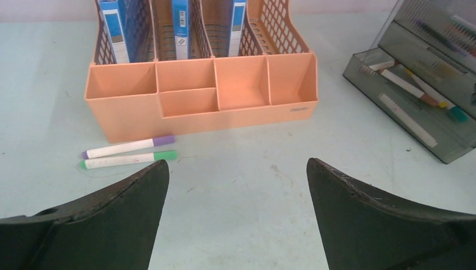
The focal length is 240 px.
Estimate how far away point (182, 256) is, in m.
0.269
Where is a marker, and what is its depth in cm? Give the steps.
Pixel: (139, 144)
Edge pixels: (83, 155), (174, 138)
Apparent size = sqrt((174 - 83)**2 + (155 - 138)**2) = 93 px
Physical size ~ 12.2 cm
Depth = focal length * physical size / apparent size = 240 * 12.2 / 93 = 31.5 cm
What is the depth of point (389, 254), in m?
0.068
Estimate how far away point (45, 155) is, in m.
0.324
